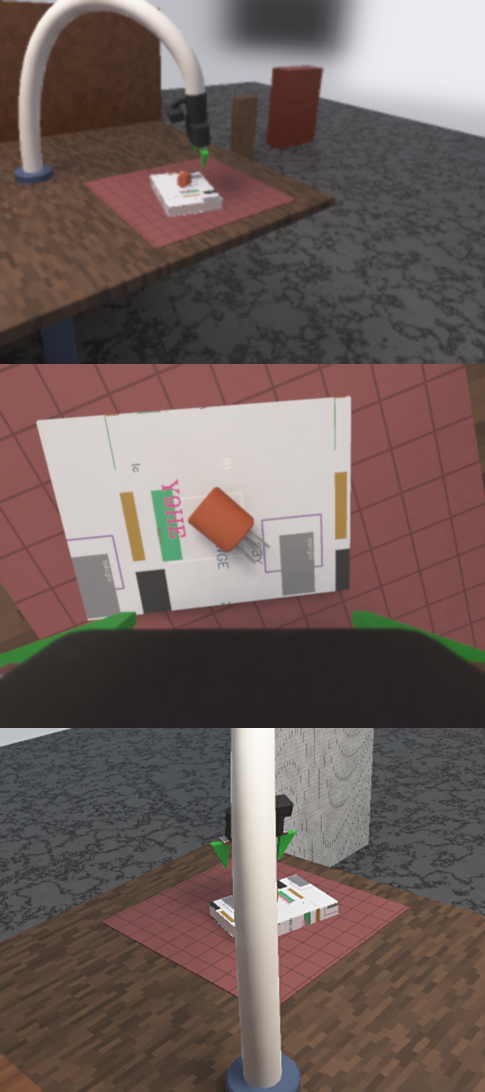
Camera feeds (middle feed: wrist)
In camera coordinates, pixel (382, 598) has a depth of 0.22 metres.
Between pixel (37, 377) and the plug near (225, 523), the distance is 0.16 metres.
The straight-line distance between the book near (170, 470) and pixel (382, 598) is 0.20 metres.
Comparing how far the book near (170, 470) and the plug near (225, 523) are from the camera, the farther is the book.
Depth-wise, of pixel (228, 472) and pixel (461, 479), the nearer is pixel (228, 472).
